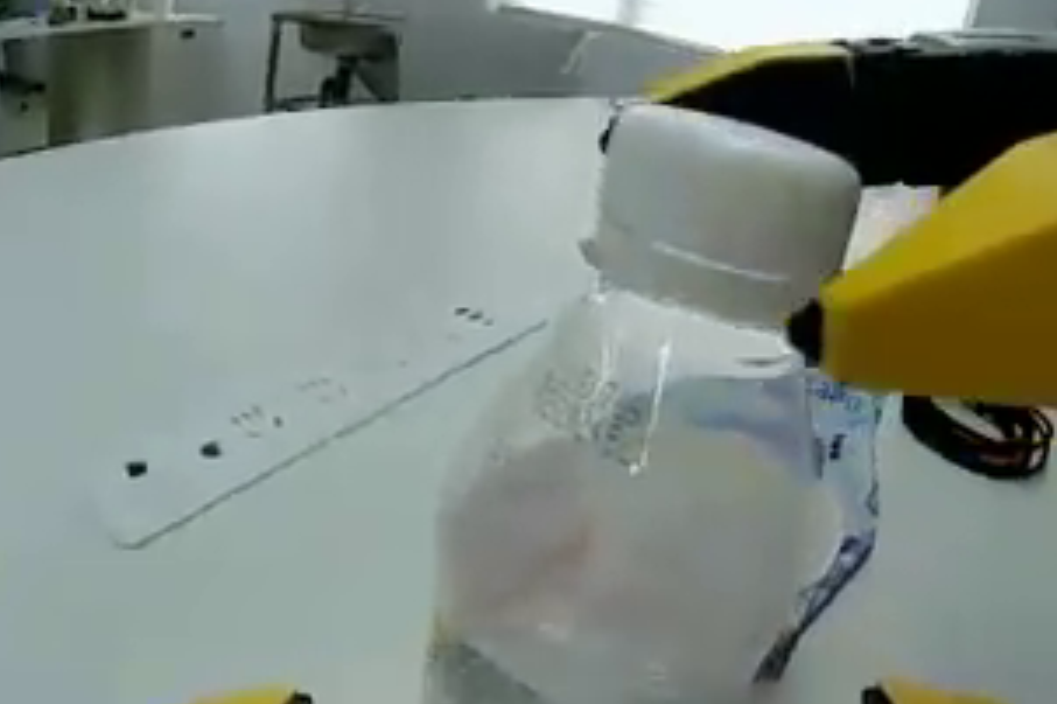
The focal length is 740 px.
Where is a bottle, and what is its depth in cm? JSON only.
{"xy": [624, 530], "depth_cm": 8.8}
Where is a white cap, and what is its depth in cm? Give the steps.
Position in the image: (726, 215)
Opposite edges: (695, 301), (749, 127)
Size in the image = sqrt((749 - 695)^2 + (301 - 127)^2) = 182 px
True size ≈ 2.0 cm
Depth = focal length * true size / size in the image = 740 * 2.0 / 182 = 8.1 cm
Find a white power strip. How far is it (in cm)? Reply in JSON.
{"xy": [166, 478], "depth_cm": 25.8}
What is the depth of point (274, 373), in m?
0.344
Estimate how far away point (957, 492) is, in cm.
37.6
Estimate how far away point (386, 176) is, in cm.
69.1
